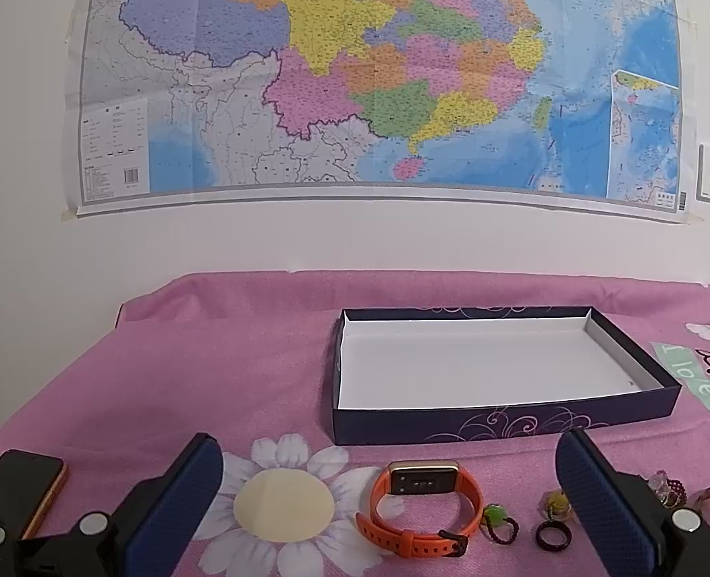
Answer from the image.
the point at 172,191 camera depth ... 21 inches
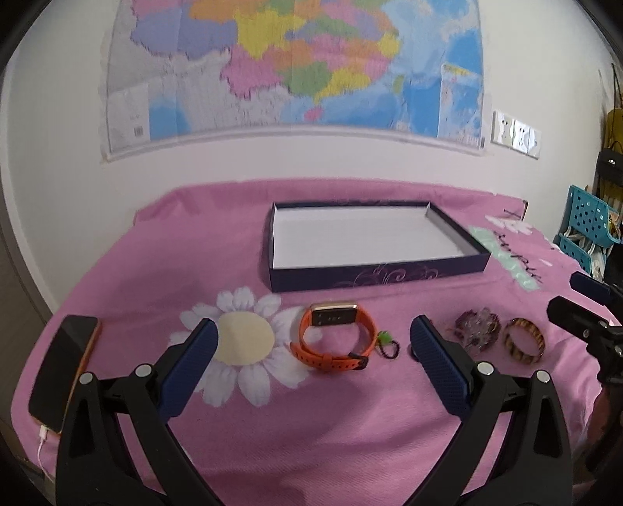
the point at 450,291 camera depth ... 10 inches
